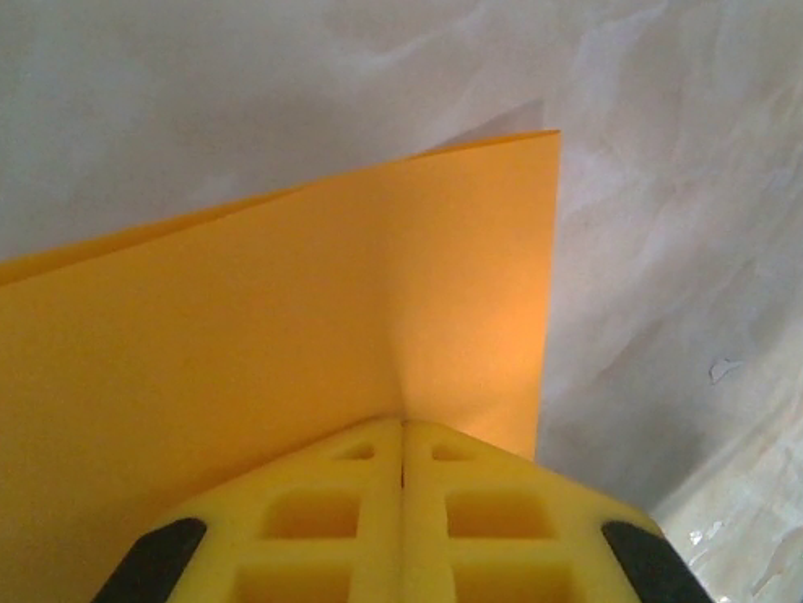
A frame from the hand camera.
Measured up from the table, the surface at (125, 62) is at 0 millimeters.
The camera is 61 millimeters above the table.
